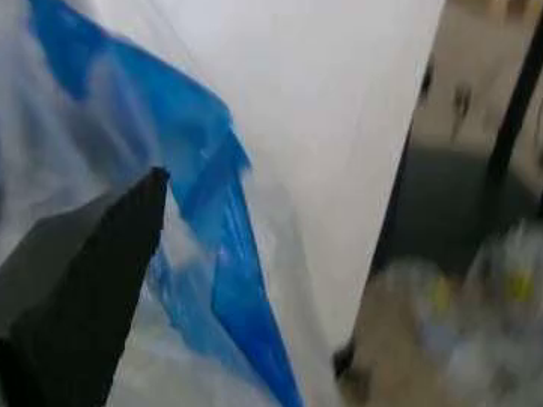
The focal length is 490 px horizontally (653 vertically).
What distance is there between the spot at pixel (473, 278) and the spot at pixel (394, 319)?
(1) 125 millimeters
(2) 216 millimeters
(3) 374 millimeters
2
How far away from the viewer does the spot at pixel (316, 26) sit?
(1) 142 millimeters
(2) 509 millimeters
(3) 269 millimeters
2
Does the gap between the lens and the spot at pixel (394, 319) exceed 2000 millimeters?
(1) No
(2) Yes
1
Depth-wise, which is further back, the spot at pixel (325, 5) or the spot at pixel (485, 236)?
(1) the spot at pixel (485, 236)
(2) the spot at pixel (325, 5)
1
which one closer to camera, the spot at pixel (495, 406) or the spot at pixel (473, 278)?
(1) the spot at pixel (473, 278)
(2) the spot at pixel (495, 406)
2
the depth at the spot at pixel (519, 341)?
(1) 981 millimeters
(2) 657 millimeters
1
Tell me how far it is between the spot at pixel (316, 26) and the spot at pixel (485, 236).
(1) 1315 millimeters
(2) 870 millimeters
2
